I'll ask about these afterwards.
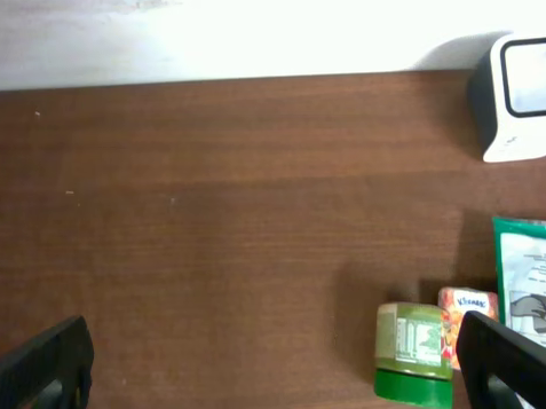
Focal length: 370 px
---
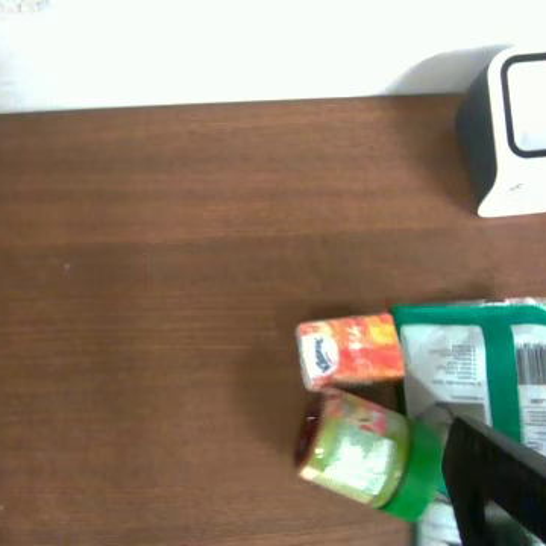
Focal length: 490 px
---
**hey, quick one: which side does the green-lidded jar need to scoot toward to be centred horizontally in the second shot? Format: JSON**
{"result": "left"}

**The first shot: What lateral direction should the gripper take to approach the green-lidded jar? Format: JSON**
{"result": "right"}

